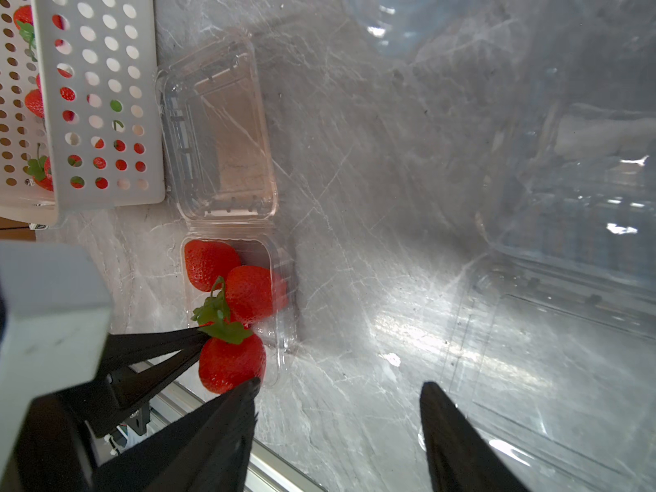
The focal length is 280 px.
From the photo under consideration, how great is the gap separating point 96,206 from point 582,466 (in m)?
0.348

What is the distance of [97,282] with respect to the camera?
8.6 cm

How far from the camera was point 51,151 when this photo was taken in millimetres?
200

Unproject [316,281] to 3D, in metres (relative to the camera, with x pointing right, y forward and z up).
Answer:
(-0.008, 0.197, -0.023)

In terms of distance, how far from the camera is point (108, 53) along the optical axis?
0.731ft

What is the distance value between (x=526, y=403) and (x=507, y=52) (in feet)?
0.527

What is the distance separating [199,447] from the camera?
69 millimetres

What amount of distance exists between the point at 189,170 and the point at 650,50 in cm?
29.4

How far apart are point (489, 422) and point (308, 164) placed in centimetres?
17.8

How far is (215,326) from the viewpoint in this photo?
184 mm

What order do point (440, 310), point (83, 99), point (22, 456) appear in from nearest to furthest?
1. point (22, 456)
2. point (440, 310)
3. point (83, 99)

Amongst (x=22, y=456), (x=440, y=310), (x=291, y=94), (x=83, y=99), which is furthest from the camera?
(x=83, y=99)

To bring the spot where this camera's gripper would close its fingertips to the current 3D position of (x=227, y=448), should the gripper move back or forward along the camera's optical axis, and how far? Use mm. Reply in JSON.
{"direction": "back", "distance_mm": 19}

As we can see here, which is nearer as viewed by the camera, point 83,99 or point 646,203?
point 646,203

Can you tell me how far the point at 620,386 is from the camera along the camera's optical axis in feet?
0.388

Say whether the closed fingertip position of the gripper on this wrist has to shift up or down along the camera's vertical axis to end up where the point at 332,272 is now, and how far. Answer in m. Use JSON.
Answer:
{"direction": "up", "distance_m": 0.033}

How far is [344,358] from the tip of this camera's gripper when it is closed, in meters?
0.101

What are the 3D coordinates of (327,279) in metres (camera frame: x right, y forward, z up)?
(0.000, 0.192, -0.021)

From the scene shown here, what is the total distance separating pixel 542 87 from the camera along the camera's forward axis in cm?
11.8

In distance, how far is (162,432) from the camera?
0.391 ft

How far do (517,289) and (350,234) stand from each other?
0.095m

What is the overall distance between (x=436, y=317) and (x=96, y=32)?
1.024ft

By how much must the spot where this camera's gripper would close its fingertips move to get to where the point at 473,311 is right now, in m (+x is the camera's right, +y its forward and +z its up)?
(0.074, 0.050, 0.016)

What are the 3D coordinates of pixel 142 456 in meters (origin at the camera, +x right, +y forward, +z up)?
(-0.071, 0.109, -0.075)

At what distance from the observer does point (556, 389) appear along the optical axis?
0.429 feet

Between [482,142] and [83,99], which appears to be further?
[83,99]

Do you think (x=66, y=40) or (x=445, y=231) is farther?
(x=66, y=40)
